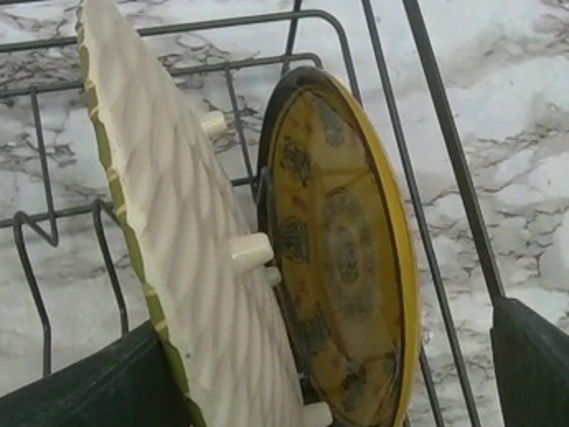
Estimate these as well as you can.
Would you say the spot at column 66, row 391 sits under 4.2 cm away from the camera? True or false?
false

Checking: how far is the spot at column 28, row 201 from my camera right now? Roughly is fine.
33 cm

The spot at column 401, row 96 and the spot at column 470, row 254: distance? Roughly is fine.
10 cm

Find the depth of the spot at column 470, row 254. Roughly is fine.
34 cm

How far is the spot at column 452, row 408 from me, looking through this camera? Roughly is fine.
32 cm

